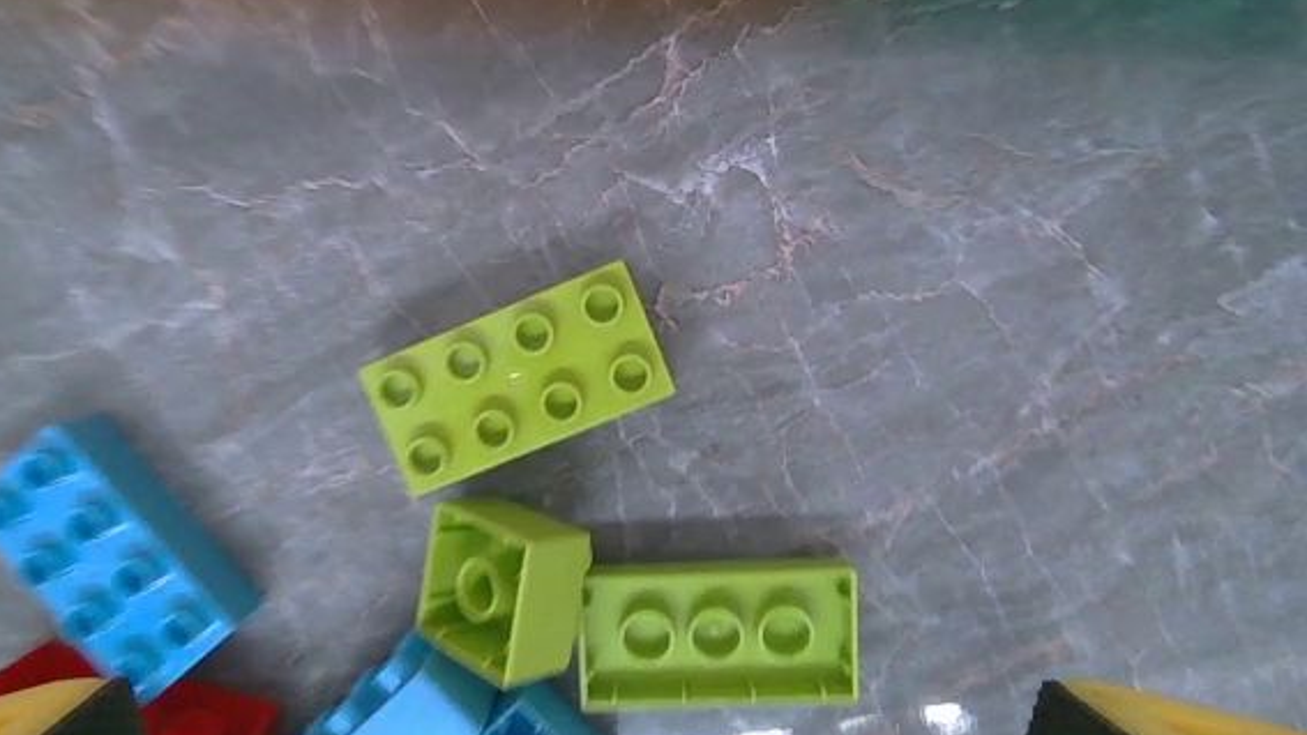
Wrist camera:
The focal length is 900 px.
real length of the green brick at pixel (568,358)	6.3cm
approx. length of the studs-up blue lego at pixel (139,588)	6.2cm
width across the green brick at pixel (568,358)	3.1cm
